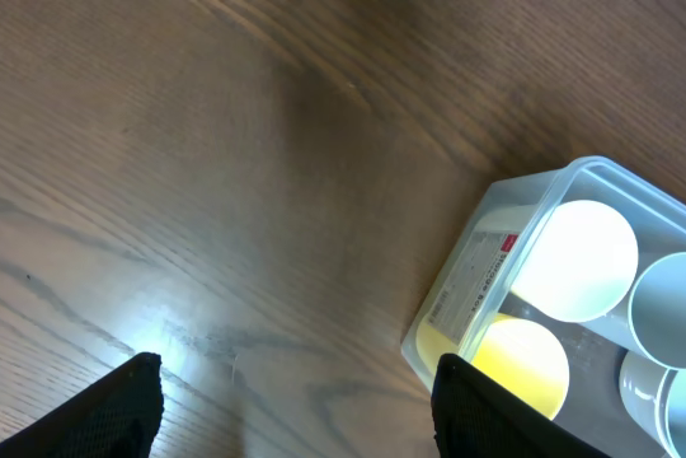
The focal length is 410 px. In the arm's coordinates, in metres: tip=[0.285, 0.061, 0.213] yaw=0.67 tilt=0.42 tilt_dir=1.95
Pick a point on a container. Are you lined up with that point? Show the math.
Container: at (468, 294)
Going straight down, the gripper lands at: (252, 258)
Gap right in the image ≈ 0.138 m
Gap up in the image ≈ -0.016 m
Image right, in the arm's axes = (cos(yaw), sin(yaw)) = (cos(0.67), sin(0.67)) = (0.784, 0.621)
Image up, in the arm's axes = (-sin(yaw), cos(yaw)) = (-0.621, 0.784)
Move = gap right · image right + gap up · image up = 0.138 · (0.784, 0.621) + (-0.016) · (-0.621, 0.784) = (0.118, 0.073) m
Target = tip + move = (0.285, 0.061) + (0.118, 0.073) = (0.403, 0.134) m
Distance to move = √(0.118² + 0.073²) = 0.139 m
Lined up (within 0.02 m)? 0.139 ≥ 0.02, so no
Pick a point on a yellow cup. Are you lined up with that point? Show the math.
Yellow cup: at (521, 356)
Going straight down, the gripper lands at: (252, 258)
Gap right in the image ≈ 0.164 m
Gap up in the image ≈ -0.052 m
Image right, in the arm's axes = (cos(yaw), sin(yaw)) = (cos(0.67), sin(0.67)) = (0.784, 0.621)
Image up, in the arm's axes = (-sin(yaw), cos(yaw)) = (-0.621, 0.784)
Move = gap right · image right + gap up · image up = 0.164 · (0.784, 0.621) + (-0.052) · (-0.621, 0.784) = (0.161, 0.061) m
Target = tip + move = (0.285, 0.061) + (0.161, 0.061) = (0.446, 0.122) m
Distance to move = √(0.161² + 0.061²) = 0.172 m
Lined up (within 0.02 m)? 0.172 ≥ 0.02, so no
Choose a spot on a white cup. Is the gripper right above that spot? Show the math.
White cup: at (657, 388)
Going straight down, the gripper lands at: (252, 258)
Gap right in the image ≈ 0.302 m
Gap up in the image ≈ -0.094 m
Image right, in the arm's axes = (cos(yaw), sin(yaw)) = (cos(0.67), sin(0.67)) = (0.784, 0.621)
Image up, in the arm's axes = (-sin(yaw), cos(yaw)) = (-0.621, 0.784)
Move = gap right · image right + gap up · image up = 0.302 · (0.784, 0.621) + (-0.094) · (-0.621, 0.784) = (0.295, 0.114) m
Target = tip + move = (0.285, 0.061) + (0.295, 0.114) = (0.580, 0.175) m
Distance to move = √(0.295² + 0.114²) = 0.316 m
Lined up (within 0.02 m)? 0.316 ≥ 0.02, so no
